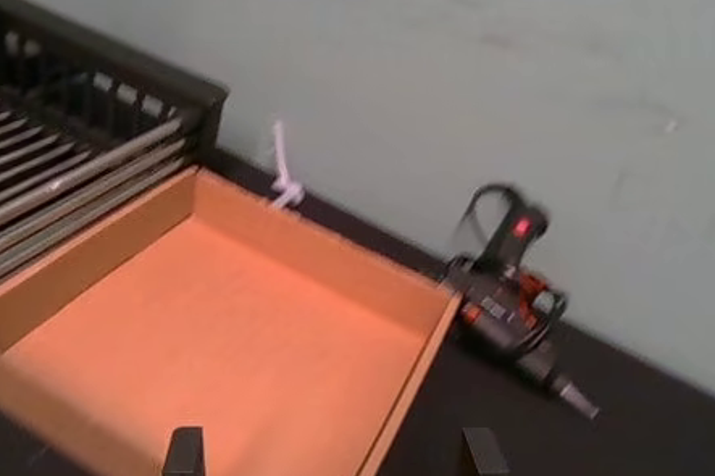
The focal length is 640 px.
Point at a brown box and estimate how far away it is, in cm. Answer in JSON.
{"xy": [212, 310], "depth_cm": 38.7}
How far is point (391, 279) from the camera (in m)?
0.408
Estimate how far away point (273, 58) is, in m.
0.502
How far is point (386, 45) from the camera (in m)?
0.454
